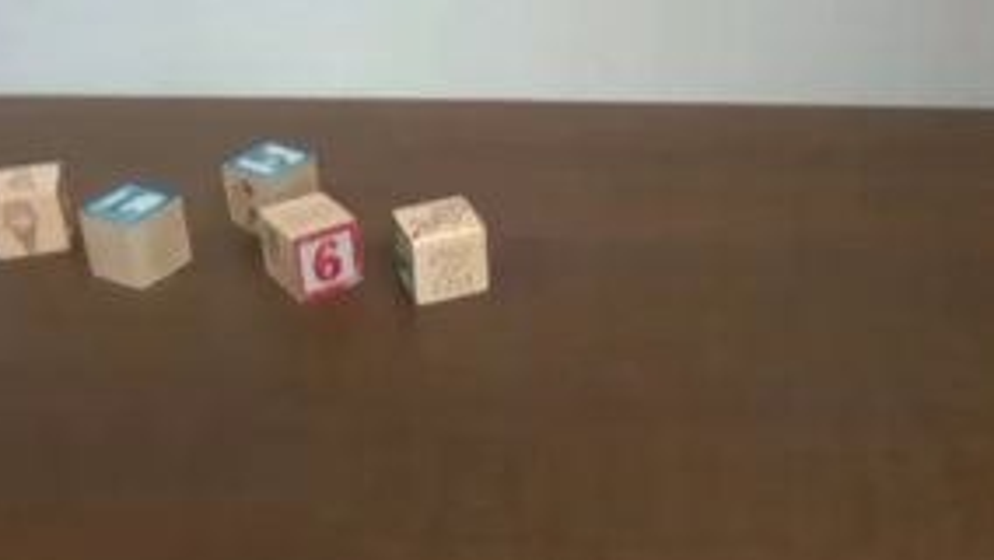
Input: If the camera had to face away from the bird block near (309, 232), which way would it rotate, right or left?
Output: right
Input: One statement says the bird block near (309, 232) is right of the image centre; another says it is left. Which should be accepted, the second or the first?
Output: the second
